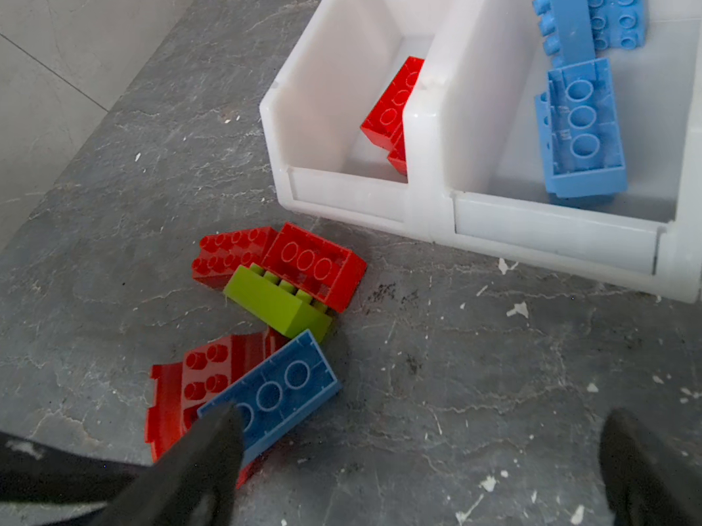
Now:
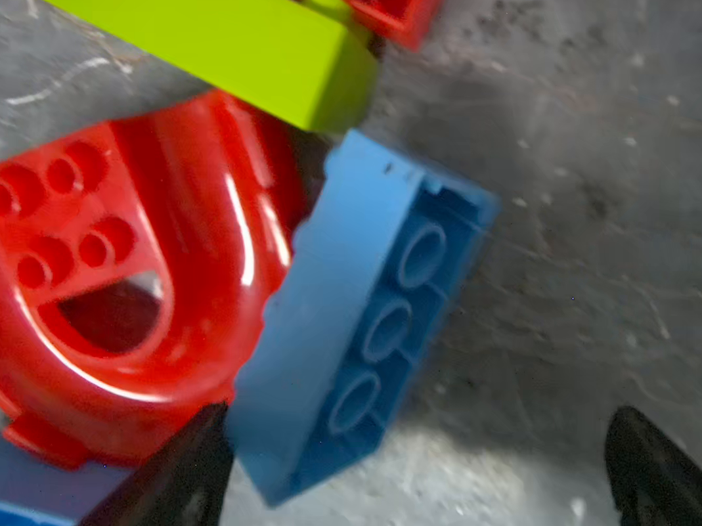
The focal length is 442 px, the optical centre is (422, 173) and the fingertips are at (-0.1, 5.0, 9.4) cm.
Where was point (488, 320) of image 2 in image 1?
[366, 429]
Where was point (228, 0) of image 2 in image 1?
[272, 295]
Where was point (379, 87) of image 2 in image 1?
[334, 324]
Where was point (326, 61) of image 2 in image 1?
[295, 311]
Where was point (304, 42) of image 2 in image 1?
[290, 305]
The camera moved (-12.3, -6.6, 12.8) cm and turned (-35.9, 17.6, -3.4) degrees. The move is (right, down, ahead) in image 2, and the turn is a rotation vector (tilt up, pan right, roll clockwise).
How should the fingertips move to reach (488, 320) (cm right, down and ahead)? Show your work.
In image 1: (366, 429)
Lens distortion: small
Corrected for the turn = (366, 429) rotated by (35.9, -17.6, 3.4) degrees = (225, 126)
Shift in x = 225 - 488 = -263 px
Pixels from centre = 225 - 422 = -197 px
Depth = (focal length * move right - pixels from centre * move ahead) / shift = (442 * (-12.3) - (-197) * 12.8) / (-263) = (-5436.6 - (-2521.6)) / (-263) = -2915 / (-263) = 11.1 cm
Right of the camera: about 1.7 cm
Down from the camera: about 3.5 cm
Offset = (right, down, depth) - fingertips = (1.7, 3.5, 11.1) - (-0.1, 5.0, 9.4) = (1.8, -1.5, 1.7) cm
Between the fingers? no
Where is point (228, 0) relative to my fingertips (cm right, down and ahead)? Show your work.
In image 1: (272, 295)
Lens distortion: small
Corrected for the turn = (272, 295) rotated by (35.9, -17.6, 3.4) degrees = (83, -15)
Shift in x = 83 - 228 = -145 px
Pixels from centre = 83 - 422 = -339 px
Depth = (focal length * move right - pixels from centre * move ahead) / shift = (442 * (-12.3) - (-339) * 12.8) / (-145) = (-5436.6 - (-4339.2)) / (-145) = -1097.4 / (-145) = 7.6 cm
Right of the camera: about -3.3 cm
Down from the camera: about -2.8 cm
Offset = (right, down, depth) - fingertips = (-3.3, -2.8, 7.6) - (-0.1, 5.0, 9.4) = (-3.2, -7.8, -1.8) cm
Between the fingers? no
